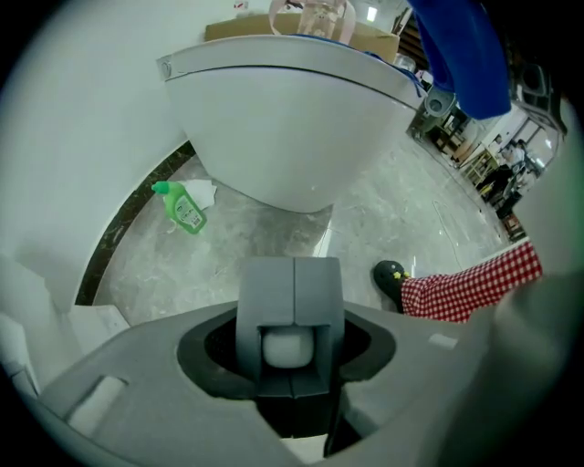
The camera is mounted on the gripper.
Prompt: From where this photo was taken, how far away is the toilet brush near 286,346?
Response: 2.8 in

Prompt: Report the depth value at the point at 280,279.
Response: 3.1 in

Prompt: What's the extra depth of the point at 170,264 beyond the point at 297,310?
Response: 13.1 in

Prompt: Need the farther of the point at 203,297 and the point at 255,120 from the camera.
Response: the point at 203,297

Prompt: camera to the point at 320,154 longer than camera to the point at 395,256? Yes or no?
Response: no

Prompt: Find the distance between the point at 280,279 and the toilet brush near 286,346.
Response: 1.8 in

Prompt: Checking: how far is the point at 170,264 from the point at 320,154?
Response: 23.3 in

